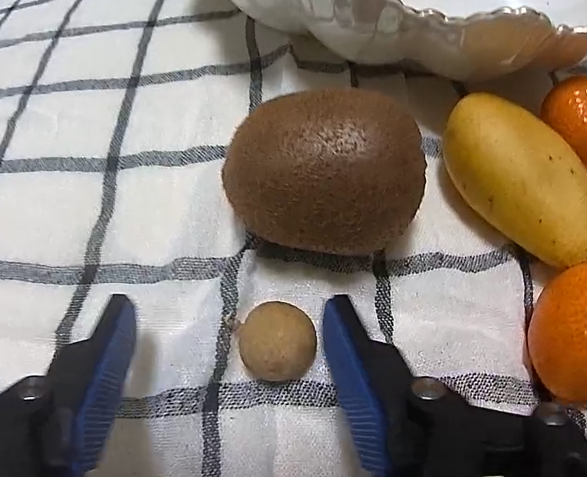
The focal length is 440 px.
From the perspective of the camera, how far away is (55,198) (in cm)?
16.1

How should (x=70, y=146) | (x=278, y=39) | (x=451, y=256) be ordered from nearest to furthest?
(x=451, y=256) < (x=70, y=146) < (x=278, y=39)

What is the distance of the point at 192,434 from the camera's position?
0.117 meters

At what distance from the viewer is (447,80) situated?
0.667 feet

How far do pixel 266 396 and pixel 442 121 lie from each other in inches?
5.45

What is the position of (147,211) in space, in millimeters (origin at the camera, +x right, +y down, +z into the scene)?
(-55, -10, 160)

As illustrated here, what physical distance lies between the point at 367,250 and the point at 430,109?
0.094m

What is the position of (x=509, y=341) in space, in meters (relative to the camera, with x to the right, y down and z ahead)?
(0.073, 0.035, 0.133)

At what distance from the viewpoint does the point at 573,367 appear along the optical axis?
10.6 cm

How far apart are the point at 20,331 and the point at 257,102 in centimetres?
13.8

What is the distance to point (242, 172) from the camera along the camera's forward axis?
124mm

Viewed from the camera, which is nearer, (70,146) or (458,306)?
(458,306)

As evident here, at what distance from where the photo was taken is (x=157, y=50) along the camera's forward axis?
212 mm

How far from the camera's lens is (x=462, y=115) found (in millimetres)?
149

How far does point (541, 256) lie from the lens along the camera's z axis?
139mm

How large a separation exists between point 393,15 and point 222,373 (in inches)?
5.10

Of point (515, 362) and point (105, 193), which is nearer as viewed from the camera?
point (515, 362)

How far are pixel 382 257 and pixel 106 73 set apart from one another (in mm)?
164

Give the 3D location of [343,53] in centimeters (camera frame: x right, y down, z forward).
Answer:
(2.3, -7.7, 17.5)

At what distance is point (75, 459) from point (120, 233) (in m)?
0.103

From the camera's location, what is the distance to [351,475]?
114 mm

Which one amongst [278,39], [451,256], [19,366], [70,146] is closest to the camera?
[19,366]

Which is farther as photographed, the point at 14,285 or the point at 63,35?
the point at 63,35
